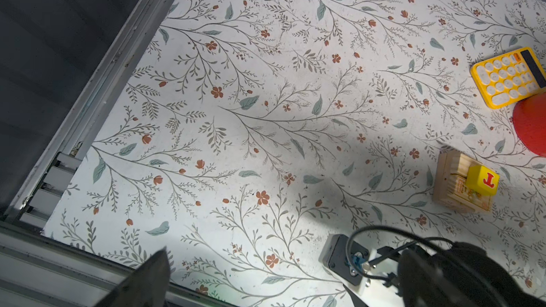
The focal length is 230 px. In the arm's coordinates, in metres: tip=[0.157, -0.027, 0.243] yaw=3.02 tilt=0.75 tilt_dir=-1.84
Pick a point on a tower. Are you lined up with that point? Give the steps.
Tower: at (461, 188)
Where the gripper would land, going straight down: (257, 220)
Gap right in the image ≈ 0.287 m
Gap up in the image ≈ 0.039 m
Image right, in the arm's axes = (cos(yaw), sin(yaw)) = (cos(3.02), sin(3.02)) = (-0.993, 0.121)
Image up, in the arm's axes = (-sin(yaw), cos(yaw)) = (-0.121, -0.993)
Move = gap right * image right + gap up * image up = 0.287 * (-0.993, 0.121) + 0.039 * (-0.121, -0.993) = (-0.290, -0.004) m
Goal = tip + move = (0.157, -0.027) + (-0.290, -0.004) = (-0.133, -0.031) m
Distance to move = sqrt((-0.290)^2 + (-0.004)^2) = 0.290 m
Lined up (within 0.02 m)? 0.290 >= 0.02, so no
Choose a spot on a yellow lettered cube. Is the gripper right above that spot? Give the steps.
Yellow lettered cube: at (482, 180)
Where the gripper would land, going straight down: (257, 220)
Gap right in the image ≈ 0.304 m
Gap up in the image ≈ 0.047 m
Image right, in the arm's axes = (cos(yaw), sin(yaw)) = (cos(3.02), sin(3.02)) = (-0.993, 0.121)
Image up, in the arm's axes = (-sin(yaw), cos(yaw)) = (-0.121, -0.993)
Move = gap right * image right + gap up * image up = 0.304 * (-0.993, 0.121) + 0.047 * (-0.121, -0.993) = (-0.308, -0.010) m
Goal = tip + move = (0.157, -0.027) + (-0.308, -0.010) = (-0.151, -0.037) m
Distance to move = sqrt((-0.308)^2 + (-0.010)^2) = 0.308 m
Lined up (within 0.02 m)? 0.308 >= 0.02, so no
